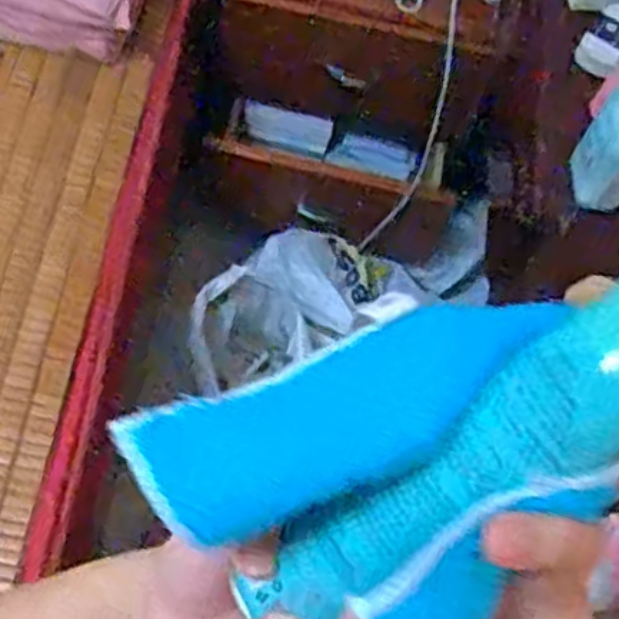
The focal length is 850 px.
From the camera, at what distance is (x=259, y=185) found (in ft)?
4.915

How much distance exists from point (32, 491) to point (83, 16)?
61.0 cm

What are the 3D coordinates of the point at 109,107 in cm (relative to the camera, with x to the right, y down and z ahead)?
(-25.3, -25.3, 108.1)

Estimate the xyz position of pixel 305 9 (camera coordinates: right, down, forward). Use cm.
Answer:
(-1.0, -48.2, 142.5)

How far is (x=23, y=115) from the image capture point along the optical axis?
3.466 ft

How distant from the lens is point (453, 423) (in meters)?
0.262

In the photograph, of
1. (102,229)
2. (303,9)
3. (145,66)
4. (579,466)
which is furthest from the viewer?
(303,9)

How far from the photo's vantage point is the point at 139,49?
112.8cm

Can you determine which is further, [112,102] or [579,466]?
[112,102]

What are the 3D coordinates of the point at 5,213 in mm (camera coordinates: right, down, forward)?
(-360, -113, 995)

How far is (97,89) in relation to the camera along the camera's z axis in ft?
3.571

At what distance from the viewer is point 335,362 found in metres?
0.281

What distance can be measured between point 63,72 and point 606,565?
2.796 feet

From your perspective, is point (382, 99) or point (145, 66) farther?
point (382, 99)

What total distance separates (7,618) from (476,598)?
18.2 cm

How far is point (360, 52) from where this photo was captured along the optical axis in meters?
1.469

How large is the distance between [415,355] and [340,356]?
2.4 centimetres

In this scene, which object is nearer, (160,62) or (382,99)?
(160,62)

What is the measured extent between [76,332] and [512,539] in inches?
29.98

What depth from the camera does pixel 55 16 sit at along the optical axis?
3.589 feet

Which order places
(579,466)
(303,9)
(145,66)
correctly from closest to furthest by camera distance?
(579,466), (145,66), (303,9)

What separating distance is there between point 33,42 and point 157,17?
0.165 meters

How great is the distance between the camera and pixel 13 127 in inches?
41.24
